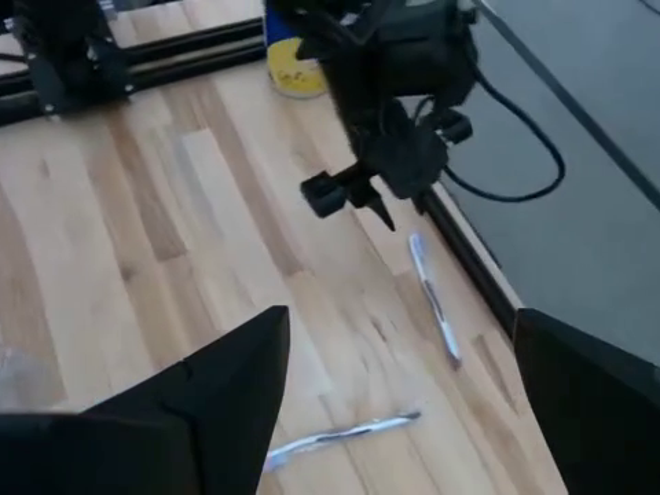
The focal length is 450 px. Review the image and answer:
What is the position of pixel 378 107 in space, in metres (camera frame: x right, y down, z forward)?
(0.044, -0.123, 0.393)

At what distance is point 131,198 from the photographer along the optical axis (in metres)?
0.612

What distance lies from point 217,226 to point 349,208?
0.180 metres

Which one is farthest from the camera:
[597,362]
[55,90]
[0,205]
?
[55,90]

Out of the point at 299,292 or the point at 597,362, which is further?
the point at 299,292

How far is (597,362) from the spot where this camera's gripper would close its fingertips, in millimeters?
45

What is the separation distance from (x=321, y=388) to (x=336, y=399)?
21 mm

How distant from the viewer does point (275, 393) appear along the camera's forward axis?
9.6 cm

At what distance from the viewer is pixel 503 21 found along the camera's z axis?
222.4 centimetres

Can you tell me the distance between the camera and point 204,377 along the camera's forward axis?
0.233 ft

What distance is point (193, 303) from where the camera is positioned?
55.2cm

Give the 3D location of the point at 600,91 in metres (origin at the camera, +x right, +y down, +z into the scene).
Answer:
(1.291, -0.746, 2.042)

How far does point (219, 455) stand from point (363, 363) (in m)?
0.478

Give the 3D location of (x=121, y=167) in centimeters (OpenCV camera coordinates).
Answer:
(-28.5, -11.1, 63.4)

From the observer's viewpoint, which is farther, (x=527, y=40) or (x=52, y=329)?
(x=527, y=40)

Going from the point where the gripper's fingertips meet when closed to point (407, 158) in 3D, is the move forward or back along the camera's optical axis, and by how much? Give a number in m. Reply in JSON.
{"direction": "forward", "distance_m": 0.281}

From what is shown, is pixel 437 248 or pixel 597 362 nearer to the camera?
pixel 597 362

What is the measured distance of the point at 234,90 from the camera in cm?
71.3

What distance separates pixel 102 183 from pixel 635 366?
661 millimetres

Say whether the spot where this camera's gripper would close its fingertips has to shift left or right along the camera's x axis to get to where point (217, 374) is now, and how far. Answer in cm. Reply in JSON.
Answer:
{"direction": "left", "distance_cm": 3.6}

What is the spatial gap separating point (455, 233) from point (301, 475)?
0.356 m

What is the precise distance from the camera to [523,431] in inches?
19.91

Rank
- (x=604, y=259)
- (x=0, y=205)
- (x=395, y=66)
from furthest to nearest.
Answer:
1. (x=604, y=259)
2. (x=0, y=205)
3. (x=395, y=66)

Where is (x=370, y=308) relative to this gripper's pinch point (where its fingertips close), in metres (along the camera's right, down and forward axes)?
(0.034, 0.058, 0.456)

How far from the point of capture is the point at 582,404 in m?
0.075

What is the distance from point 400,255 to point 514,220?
123.0 centimetres

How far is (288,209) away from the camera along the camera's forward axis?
24.45 inches
